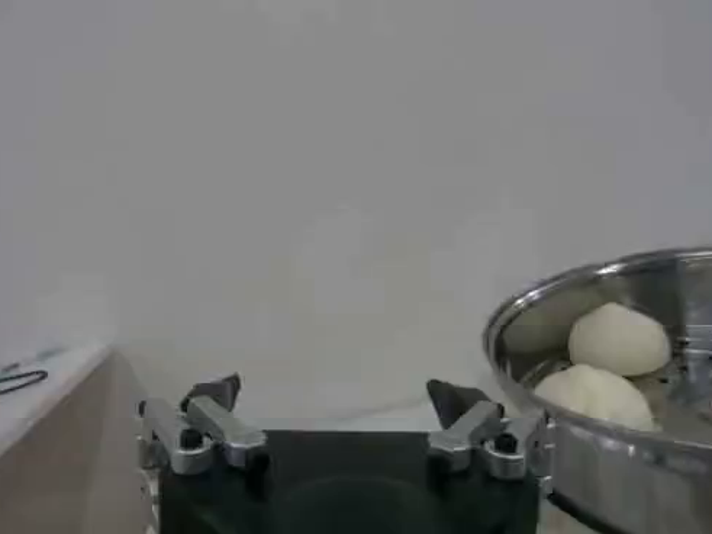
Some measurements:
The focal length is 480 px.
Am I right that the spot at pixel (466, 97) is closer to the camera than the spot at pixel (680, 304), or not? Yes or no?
No
